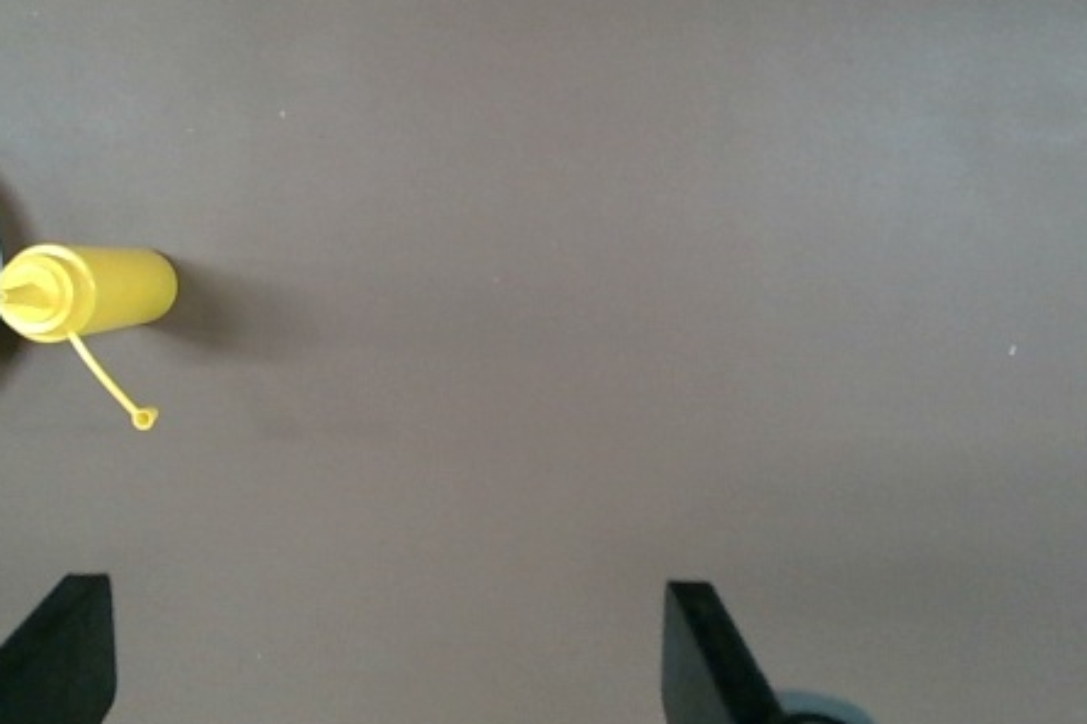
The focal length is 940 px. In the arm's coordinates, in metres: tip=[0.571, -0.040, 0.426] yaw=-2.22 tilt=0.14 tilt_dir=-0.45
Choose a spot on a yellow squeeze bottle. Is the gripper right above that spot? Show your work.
Yellow squeeze bottle: pixel (59, 292)
Spot straight below the gripper: (453, 365)
Gap right in the image ≈ -0.183 m
Gap up in the image ≈ 0.051 m
Image right, in the arm's axes = (cos(yaw), sin(yaw)) = (cos(-2.22), sin(-2.22)) = (-0.605, -0.797)
Image up, in the arm's axes = (-sin(yaw), cos(yaw)) = (0.797, -0.605)
Move = gap right × image right + gap up × image up = -0.183 × (-0.605, -0.797) + 0.051 × (0.797, -0.605) = (0.151, 0.115) m
Target = tip + move = (0.571, -0.040) + (0.151, 0.115) = (0.722, 0.075) m
Length of the move = √(0.151² + 0.115²) = 0.190 m
Lined up (within 0.02 m)? 0.190 ≥ 0.02, so no
